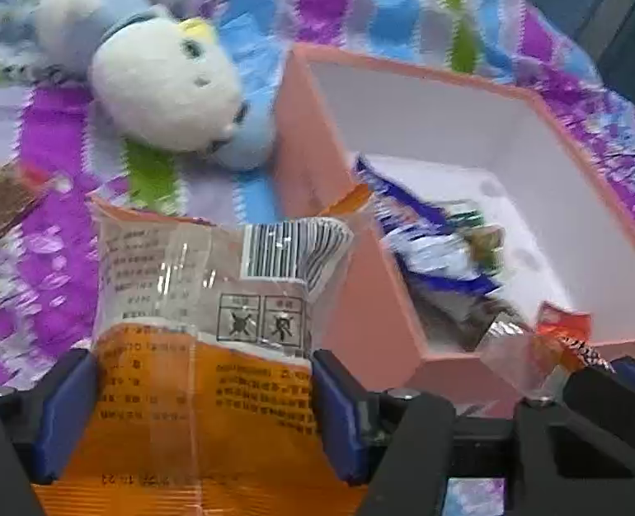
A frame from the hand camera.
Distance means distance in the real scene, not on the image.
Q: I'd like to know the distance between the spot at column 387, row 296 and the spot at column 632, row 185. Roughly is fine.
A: approximately 26 in
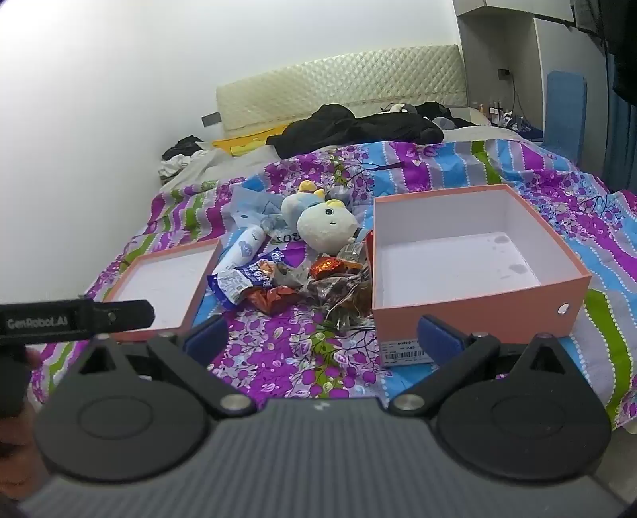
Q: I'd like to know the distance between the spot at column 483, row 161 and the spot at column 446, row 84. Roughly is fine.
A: approximately 53 in
